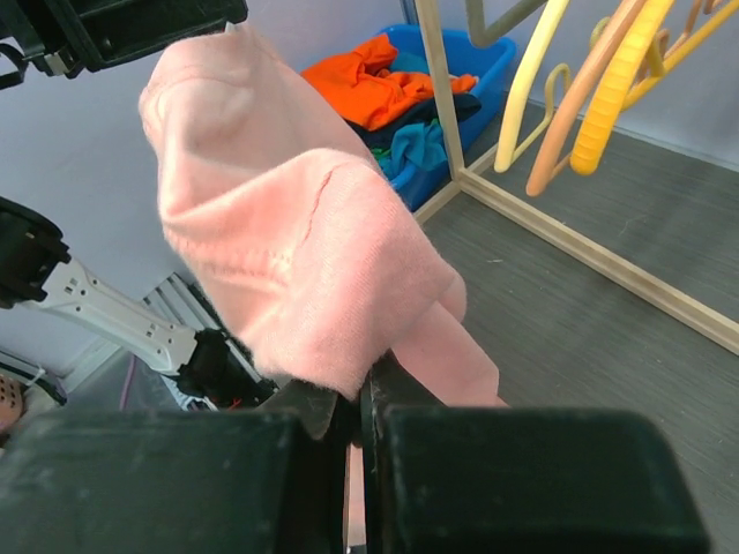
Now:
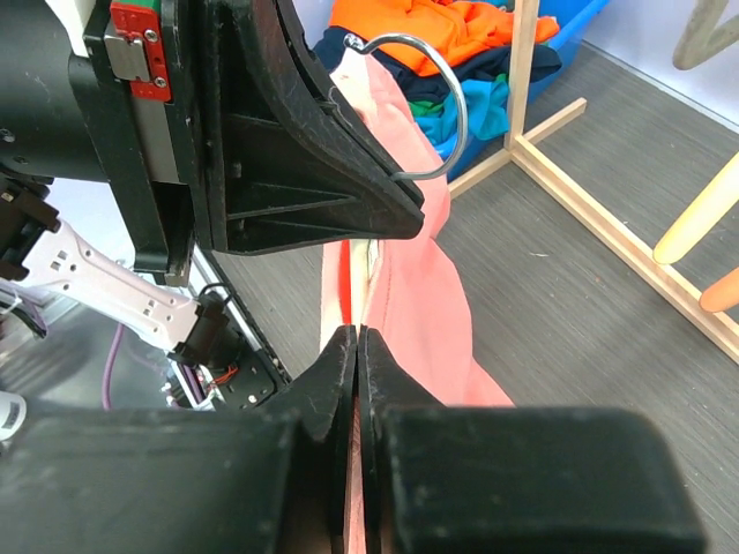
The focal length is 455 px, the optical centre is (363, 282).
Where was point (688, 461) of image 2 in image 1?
[653, 410]
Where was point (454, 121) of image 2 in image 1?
[401, 159]
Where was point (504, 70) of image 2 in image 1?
[435, 115]
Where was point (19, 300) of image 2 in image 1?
[42, 371]
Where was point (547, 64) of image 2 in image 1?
[469, 105]
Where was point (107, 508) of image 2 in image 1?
on the gripper
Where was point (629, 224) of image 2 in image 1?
[567, 223]
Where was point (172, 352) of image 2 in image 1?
[177, 375]
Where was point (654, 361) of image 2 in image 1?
[608, 331]
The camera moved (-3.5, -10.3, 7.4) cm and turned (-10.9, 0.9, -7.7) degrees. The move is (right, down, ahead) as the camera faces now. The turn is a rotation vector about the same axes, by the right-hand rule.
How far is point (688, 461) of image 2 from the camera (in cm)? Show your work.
Match in image 1: (653, 410)
Lens distortion: small
With the camera's turn undone = (653, 410) rotated by (10.9, -0.9, 7.7) degrees = (618, 355)
Disparity in y = 355 - 461 = -106 px
Pixels from centre = 355 - 282 = 73 px
Depth = (focal length · move down - pixels from centre · move ahead) / disparity = (455 · (-10.3) - 73 · 7.4) / (-106) = (-4686.5 - 540.2) / (-106) = -5226.7 / (-106) = 49.3 cm
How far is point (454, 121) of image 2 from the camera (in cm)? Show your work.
Match in image 1: (401, 159)
Lens distortion: small
With the camera's turn undone = (401, 159) rotated by (10.9, -0.9, 7.7) degrees = (420, 67)
Disparity in y = 67 - 121 = -54 px
Pixels from centre = 67 - 282 = -215 px
Depth = (focal length · move down - pixels from centre · move ahead) / disparity = (455 · (-10.3) - (-215) · 7.4) / (-54) = (-4686.5 - (-1591)) / (-54) = -3095.5 / (-54) = 57.3 cm
